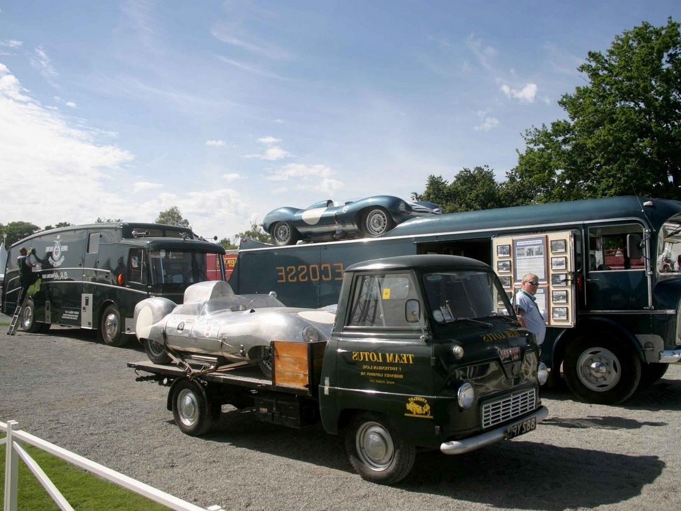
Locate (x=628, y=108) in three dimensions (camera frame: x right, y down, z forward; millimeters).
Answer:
(14719, -7487, 29632)

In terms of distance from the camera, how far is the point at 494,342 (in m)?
5.44

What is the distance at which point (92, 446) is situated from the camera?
23.0ft

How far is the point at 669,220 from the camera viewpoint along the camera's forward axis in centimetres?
895

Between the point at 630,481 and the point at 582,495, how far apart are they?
0.70 m

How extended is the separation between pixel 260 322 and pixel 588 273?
5.35m

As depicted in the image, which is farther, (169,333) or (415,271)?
(169,333)

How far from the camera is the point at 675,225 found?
9268 mm

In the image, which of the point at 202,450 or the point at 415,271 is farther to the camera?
the point at 202,450

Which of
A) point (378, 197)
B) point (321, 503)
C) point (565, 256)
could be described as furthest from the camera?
point (378, 197)

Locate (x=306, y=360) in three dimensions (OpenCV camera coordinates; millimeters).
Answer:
(-345, 1057, 5926)

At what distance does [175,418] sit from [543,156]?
29.7 m

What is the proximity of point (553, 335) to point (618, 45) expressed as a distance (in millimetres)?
28821

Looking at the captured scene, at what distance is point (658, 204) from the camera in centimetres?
886

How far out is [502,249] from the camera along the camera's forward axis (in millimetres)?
9865

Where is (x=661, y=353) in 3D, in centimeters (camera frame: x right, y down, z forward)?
(460, 141, 830)

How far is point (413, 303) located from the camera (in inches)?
208

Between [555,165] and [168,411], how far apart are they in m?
28.0

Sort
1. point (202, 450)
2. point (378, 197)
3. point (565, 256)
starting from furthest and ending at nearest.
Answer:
point (378, 197), point (565, 256), point (202, 450)

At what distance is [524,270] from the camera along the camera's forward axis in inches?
376

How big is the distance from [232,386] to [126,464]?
1.43m

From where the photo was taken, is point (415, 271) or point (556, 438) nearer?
point (415, 271)

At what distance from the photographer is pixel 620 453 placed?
6.33 meters
